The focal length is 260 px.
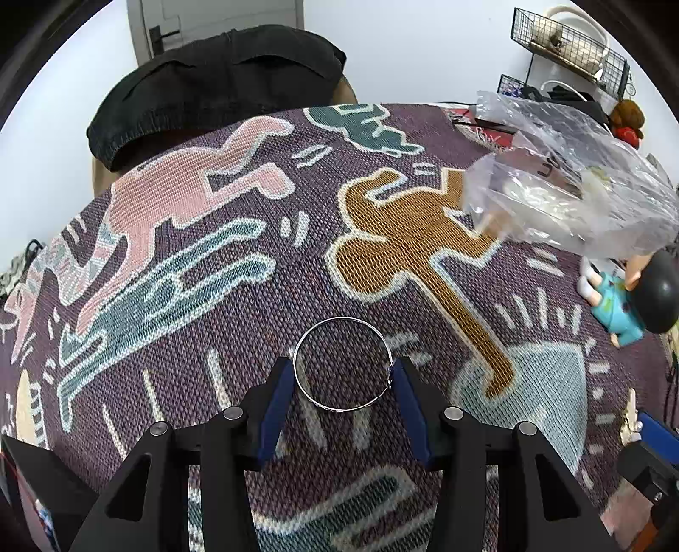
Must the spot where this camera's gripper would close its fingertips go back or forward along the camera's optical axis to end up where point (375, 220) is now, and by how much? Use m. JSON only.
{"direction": "forward", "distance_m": 0.047}

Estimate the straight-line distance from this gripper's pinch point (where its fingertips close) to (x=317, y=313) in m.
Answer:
0.030

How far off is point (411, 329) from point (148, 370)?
157 millimetres

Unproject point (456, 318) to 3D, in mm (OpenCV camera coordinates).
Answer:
(66, 13, 139)

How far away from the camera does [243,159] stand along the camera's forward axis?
214 millimetres

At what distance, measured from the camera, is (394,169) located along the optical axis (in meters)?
0.214

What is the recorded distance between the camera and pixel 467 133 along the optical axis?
0.266m

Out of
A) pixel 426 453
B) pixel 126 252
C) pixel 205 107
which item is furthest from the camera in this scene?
pixel 205 107

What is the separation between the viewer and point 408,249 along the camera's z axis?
0.164m

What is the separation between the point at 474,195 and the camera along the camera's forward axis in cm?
15.5

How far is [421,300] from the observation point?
5.71 inches

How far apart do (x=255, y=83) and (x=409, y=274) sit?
1.282 ft

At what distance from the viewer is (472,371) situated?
123mm

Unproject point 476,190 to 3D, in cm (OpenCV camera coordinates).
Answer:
(9.3, -7.2, 15.4)

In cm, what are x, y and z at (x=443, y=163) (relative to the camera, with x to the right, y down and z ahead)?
(10.2, -13.2, 22.4)

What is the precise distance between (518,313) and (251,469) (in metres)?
0.165

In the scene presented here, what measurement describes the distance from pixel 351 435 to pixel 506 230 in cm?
16.6

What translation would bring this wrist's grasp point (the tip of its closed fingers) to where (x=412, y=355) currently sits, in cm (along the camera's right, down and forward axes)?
(3.7, -0.4, -0.1)

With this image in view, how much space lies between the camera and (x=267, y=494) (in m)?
0.093

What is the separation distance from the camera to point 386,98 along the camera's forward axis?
2.476 ft

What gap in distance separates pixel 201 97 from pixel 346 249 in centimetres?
39.3

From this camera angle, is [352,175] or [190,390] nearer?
[190,390]

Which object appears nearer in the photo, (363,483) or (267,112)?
(363,483)

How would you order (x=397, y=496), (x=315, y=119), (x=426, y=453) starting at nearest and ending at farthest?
(x=426, y=453) → (x=397, y=496) → (x=315, y=119)

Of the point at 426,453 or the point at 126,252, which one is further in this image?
the point at 126,252

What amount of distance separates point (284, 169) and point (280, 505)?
0.809 ft

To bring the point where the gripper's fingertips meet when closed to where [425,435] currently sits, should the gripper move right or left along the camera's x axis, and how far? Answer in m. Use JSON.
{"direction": "right", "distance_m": 0.026}
